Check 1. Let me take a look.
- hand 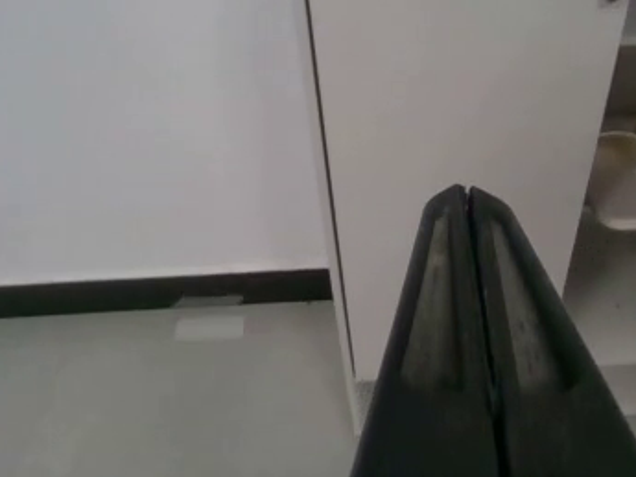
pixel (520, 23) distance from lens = 0.513 meters
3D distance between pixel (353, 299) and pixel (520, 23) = 0.399 meters
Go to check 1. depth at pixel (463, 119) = 0.582 meters
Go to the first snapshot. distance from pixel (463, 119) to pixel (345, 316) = 0.324 meters
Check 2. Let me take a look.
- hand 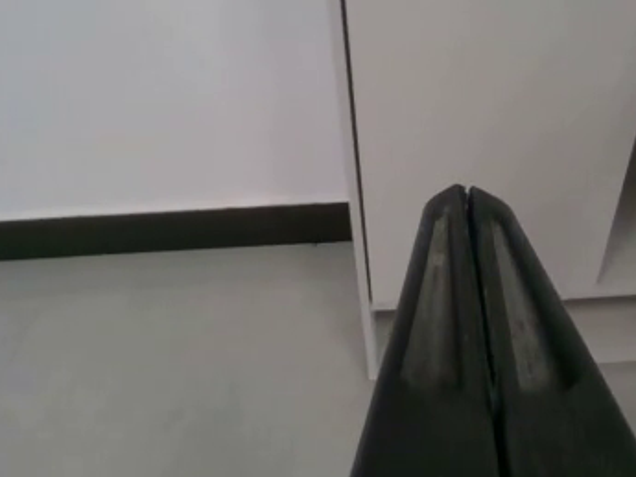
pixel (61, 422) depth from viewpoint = 0.864 meters
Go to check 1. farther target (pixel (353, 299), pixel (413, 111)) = pixel (353, 299)
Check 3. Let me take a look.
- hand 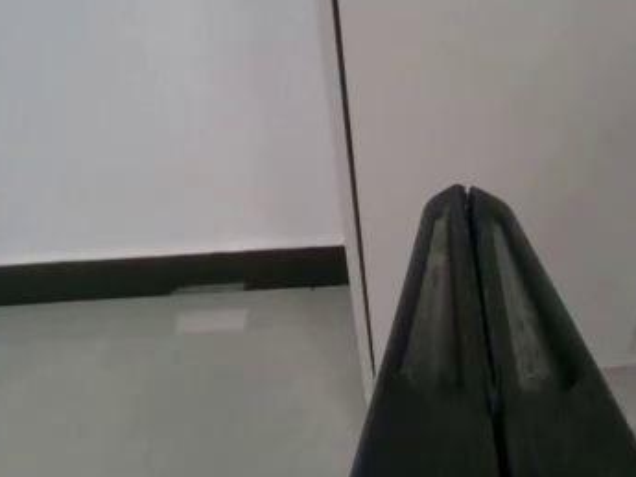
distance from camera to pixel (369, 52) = 0.415 meters
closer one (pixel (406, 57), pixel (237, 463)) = pixel (406, 57)
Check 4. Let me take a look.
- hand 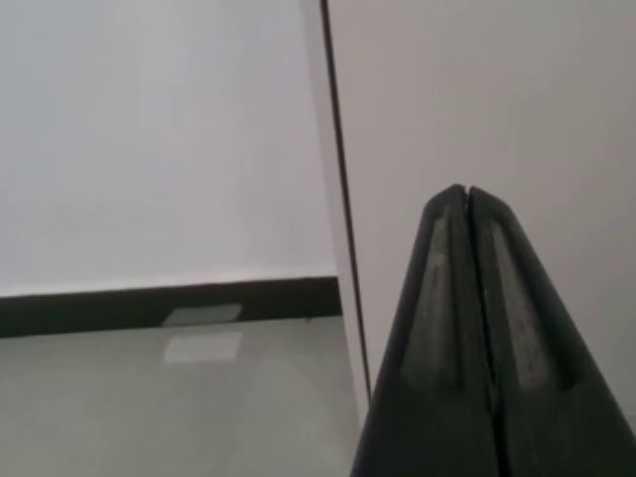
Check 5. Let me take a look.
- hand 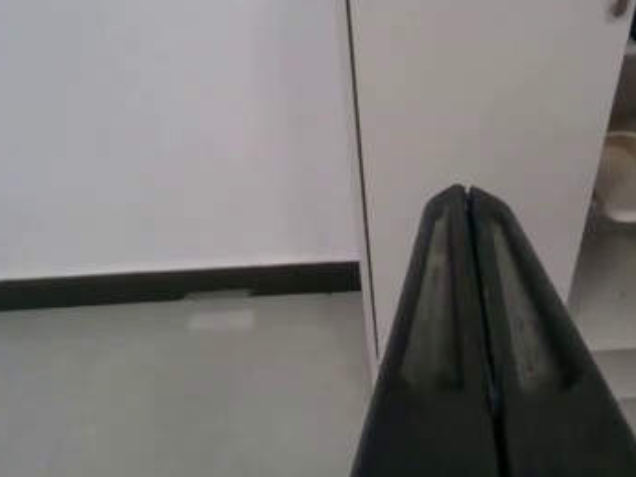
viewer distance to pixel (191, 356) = 1.175 meters
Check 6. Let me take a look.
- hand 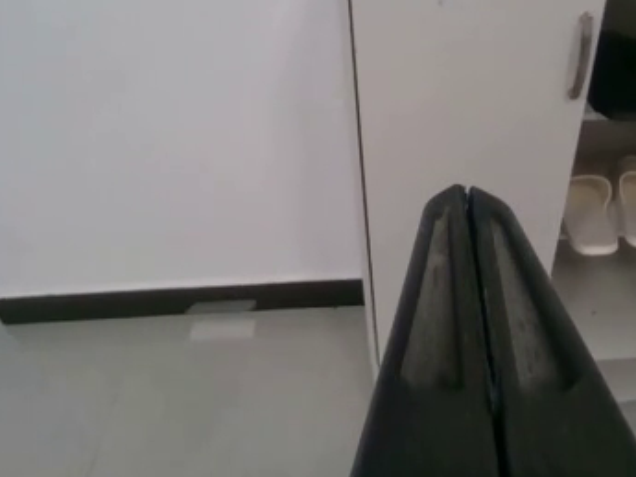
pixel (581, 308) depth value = 1.103 meters
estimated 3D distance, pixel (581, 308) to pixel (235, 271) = 0.723 meters
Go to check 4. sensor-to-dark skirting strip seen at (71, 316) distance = 0.957 meters
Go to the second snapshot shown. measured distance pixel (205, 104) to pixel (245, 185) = 0.153 meters
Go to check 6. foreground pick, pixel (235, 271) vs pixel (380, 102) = pixel (380, 102)
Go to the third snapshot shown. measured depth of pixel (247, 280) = 0.978 meters
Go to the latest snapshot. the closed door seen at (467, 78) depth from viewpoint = 0.687 meters
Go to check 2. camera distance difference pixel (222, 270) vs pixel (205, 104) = 0.135 meters
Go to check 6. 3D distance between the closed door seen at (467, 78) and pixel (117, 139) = 0.672 meters
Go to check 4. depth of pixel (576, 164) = 0.398 meters
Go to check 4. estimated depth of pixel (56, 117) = 0.738 meters
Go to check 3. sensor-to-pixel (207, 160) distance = 0.841 meters
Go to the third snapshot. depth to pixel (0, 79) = 0.772 meters
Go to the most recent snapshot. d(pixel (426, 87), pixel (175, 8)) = 0.453 meters
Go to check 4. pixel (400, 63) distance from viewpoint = 0.359 meters
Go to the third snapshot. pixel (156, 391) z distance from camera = 0.878 meters
